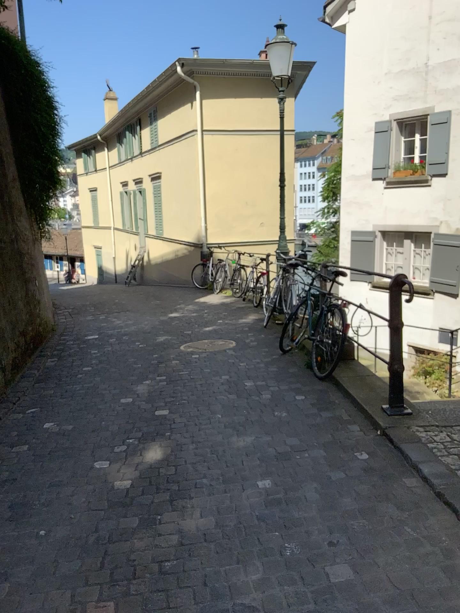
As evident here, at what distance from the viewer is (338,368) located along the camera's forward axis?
4797 millimetres

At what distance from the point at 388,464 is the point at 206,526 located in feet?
3.63

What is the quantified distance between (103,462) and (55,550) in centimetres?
88

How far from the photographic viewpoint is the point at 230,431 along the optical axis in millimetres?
3564

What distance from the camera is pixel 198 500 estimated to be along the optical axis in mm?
2676

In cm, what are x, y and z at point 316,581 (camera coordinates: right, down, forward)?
(33, 108, 200)

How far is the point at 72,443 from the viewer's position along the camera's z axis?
3.54 metres

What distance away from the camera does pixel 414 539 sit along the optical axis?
7.28 feet

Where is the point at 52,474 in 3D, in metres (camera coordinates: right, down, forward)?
(-1.07, 1.02, 3.09)

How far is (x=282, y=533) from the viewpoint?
2.33 metres

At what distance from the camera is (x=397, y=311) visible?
3.40 meters

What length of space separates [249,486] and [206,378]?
2199mm

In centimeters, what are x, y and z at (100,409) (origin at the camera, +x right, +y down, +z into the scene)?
(-106, 85, 420)

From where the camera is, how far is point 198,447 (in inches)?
131

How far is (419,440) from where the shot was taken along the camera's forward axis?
10.2ft

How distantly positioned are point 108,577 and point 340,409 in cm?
220
